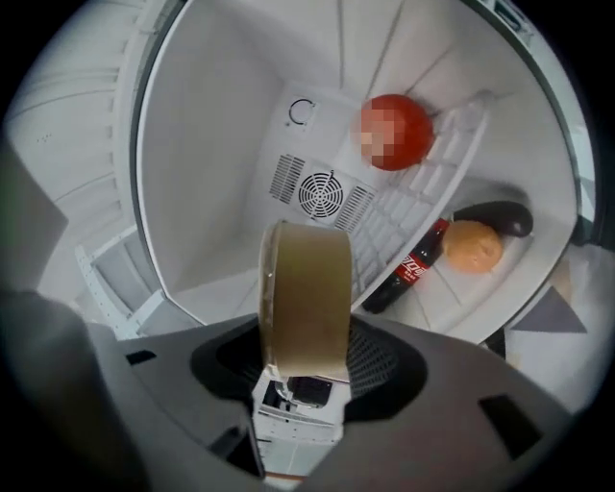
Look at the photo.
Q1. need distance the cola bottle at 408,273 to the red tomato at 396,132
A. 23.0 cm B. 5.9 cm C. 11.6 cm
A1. A.

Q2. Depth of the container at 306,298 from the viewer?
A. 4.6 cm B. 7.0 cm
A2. B.

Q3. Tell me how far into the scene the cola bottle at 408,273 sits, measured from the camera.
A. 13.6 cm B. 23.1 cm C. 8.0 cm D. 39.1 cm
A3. B.

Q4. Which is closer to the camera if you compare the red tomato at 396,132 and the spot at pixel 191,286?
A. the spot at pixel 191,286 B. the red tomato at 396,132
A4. B.

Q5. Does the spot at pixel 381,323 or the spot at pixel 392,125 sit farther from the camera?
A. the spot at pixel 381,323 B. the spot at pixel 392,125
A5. B.

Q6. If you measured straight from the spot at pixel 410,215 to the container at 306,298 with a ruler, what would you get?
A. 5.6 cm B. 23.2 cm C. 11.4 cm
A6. C.

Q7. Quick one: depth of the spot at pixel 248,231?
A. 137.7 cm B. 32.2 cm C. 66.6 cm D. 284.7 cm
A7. B.

